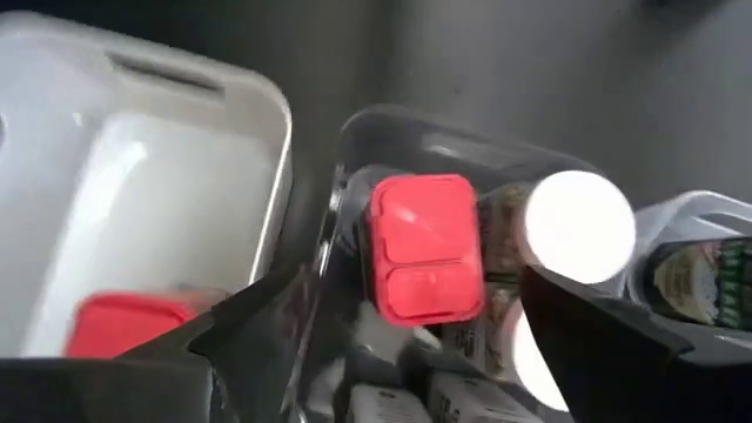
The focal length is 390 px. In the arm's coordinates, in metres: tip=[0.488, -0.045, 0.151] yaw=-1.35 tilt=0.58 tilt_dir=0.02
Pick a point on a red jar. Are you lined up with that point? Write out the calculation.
Red jar: at (424, 246)
Going straight down, the gripper lands at: (388, 286)
Error right in the picture: about 0.015 m
Error up in the picture: about 0.017 m
Picture right, in the arm's axes = (cos(yaw), sin(yaw)) = (cos(-1.35), sin(-1.35)) = (0.219, -0.976)
Picture up, in the arm's axes = (-sin(yaw), cos(yaw)) = (0.976, 0.219)
Move = error right * picture right + error up * picture up = 0.015 * (0.219, -0.976) + 0.017 * (0.976, 0.219) = (0.020, -0.011) m
Target = tip + move = (0.488, -0.045) + (0.020, -0.011) = (0.508, -0.056) m
Length of the move = sqrt(0.020^2 + (-0.011)^2) = 0.023 m
Lined up (within 0.02 m)? 0.023 >= 0.02, so no
